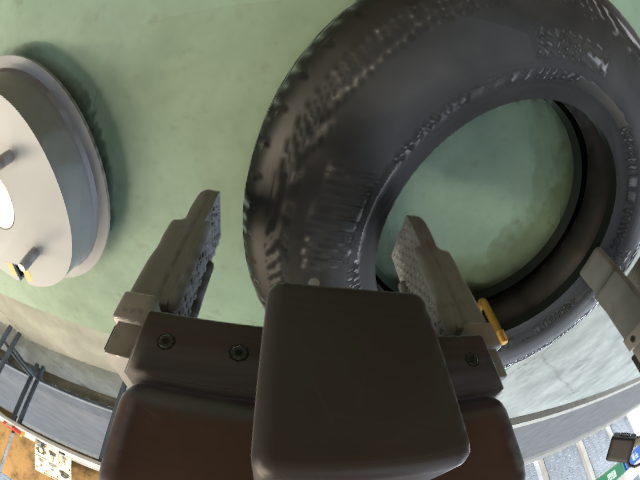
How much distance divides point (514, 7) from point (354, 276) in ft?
0.544

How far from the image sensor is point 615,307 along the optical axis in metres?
0.145

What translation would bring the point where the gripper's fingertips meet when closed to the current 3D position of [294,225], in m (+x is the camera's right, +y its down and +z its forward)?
(-0.008, 0.001, -0.009)

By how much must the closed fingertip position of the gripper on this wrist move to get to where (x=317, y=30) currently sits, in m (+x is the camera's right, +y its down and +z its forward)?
(0.003, -0.122, 0.001)

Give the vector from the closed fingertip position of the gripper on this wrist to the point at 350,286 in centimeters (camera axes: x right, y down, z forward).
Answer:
(2.2, 3.5, 2.1)

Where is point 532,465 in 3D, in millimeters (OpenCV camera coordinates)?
(9459, 10037, 8636)

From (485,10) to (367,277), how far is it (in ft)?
0.516

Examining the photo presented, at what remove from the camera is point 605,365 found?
9.272 ft

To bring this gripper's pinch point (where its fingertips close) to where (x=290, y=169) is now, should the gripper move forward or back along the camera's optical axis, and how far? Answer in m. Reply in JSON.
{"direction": "back", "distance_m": 0.026}

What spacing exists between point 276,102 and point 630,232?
0.288m

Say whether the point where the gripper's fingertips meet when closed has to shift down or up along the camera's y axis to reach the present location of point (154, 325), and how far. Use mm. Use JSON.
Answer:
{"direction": "down", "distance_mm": 29}

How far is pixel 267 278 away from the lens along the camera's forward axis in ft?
0.562

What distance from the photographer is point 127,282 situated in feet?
0.907

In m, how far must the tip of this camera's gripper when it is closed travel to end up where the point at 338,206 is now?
0.021

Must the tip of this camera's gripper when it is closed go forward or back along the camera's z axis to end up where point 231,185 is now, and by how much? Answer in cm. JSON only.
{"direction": "forward", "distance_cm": 6.2}

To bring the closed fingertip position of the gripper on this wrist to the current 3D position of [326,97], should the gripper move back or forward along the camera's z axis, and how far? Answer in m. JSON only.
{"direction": "back", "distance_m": 0.044}

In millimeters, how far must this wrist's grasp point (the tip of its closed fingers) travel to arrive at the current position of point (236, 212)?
99

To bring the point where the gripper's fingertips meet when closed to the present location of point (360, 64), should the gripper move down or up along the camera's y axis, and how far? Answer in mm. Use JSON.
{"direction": "up", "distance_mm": 61}

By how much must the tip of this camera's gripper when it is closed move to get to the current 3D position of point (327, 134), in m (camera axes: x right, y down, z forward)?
(0.007, -0.036, -0.035)

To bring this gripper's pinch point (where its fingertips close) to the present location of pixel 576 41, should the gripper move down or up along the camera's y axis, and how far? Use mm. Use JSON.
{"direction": "up", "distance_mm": 90}
